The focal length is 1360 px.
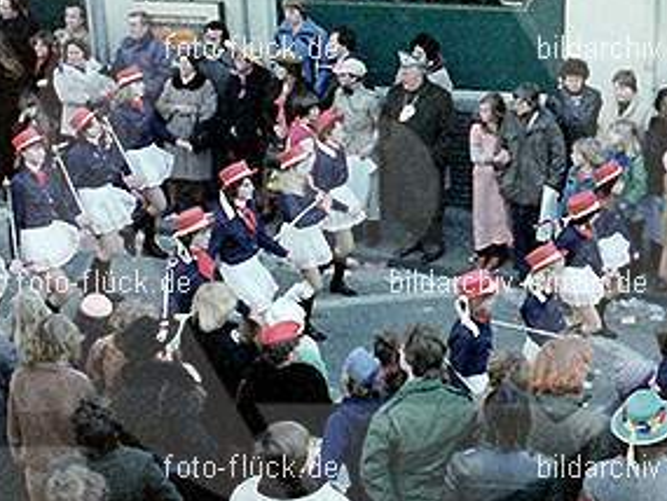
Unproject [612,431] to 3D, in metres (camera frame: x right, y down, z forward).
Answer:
(1.15, 0.75, 5.56)

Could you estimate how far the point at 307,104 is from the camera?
12002mm

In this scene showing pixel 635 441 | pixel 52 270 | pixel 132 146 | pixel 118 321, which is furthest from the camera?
pixel 132 146

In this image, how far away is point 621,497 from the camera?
17.6 ft

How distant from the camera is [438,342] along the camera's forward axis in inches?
231

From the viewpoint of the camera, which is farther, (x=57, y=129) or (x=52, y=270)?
(x=57, y=129)

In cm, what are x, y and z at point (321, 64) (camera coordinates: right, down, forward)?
(-11, -172, 1274)

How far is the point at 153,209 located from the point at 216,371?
530cm

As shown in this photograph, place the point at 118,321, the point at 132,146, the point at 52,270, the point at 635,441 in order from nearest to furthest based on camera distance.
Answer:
1. the point at 635,441
2. the point at 118,321
3. the point at 52,270
4. the point at 132,146

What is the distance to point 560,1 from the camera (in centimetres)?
1243

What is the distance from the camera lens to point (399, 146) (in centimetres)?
1149

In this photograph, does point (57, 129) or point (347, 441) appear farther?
point (57, 129)

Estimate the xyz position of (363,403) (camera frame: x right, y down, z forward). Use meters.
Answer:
(0.14, 0.69, 6.07)

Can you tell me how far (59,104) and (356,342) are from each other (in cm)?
488

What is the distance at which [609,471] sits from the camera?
17.6ft

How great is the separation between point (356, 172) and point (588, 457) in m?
5.73

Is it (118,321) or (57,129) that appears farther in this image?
(57,129)

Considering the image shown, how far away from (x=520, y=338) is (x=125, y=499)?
5068mm

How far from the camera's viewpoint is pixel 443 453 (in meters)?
5.81

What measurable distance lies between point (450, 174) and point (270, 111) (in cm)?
179

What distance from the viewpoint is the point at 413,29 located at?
1339cm

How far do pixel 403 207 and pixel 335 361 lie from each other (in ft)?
7.78

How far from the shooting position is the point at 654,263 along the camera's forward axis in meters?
11.0
